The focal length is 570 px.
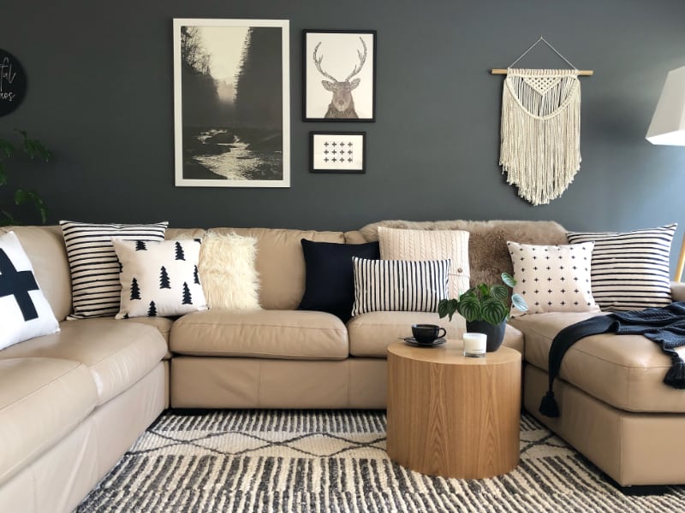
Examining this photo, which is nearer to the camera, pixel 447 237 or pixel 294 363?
pixel 294 363

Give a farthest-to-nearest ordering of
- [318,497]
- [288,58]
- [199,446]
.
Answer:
[288,58] → [199,446] → [318,497]

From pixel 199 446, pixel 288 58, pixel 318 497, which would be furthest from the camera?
pixel 288 58

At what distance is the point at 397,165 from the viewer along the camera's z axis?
3602mm

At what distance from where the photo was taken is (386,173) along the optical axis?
3.60 meters

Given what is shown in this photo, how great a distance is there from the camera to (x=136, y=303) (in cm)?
261

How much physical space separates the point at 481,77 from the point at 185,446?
275 centimetres

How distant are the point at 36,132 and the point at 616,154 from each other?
3652 mm

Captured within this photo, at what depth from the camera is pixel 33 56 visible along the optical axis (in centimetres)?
351

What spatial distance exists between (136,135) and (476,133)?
84.0 inches

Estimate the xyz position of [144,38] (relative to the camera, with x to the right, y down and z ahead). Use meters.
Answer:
(-1.23, -1.35, 3.52)

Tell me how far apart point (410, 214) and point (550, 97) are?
1.13 metres

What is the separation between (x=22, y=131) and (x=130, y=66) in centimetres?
76

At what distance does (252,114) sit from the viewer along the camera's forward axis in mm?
3545

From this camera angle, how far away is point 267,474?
1941 mm

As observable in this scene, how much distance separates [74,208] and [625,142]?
3512 millimetres

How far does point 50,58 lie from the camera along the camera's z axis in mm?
3514

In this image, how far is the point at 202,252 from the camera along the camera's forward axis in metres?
2.99

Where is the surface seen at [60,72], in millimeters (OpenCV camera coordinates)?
(-1746, -1142, 3520)

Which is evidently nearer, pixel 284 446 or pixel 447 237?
pixel 284 446

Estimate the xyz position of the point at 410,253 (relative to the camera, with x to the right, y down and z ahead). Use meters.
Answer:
(0.36, -0.02, 3.00)

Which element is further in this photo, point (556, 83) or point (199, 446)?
point (556, 83)

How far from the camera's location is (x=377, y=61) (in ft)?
11.6
